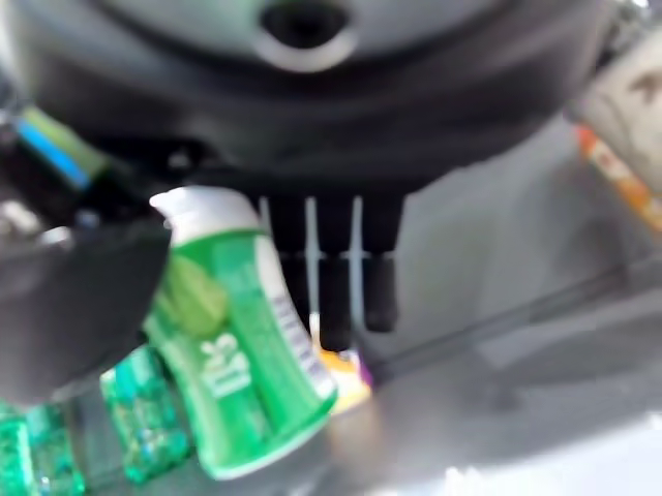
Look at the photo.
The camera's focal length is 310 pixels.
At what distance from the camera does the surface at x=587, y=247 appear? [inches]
10.2 in
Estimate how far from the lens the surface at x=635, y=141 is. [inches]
4.4 in
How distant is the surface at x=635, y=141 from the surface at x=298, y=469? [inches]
7.7 in
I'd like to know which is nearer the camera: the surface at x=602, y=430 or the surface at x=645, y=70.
the surface at x=602, y=430
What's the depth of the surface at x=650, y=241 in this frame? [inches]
9.7 in
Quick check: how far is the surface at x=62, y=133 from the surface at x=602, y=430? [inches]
5.5 in
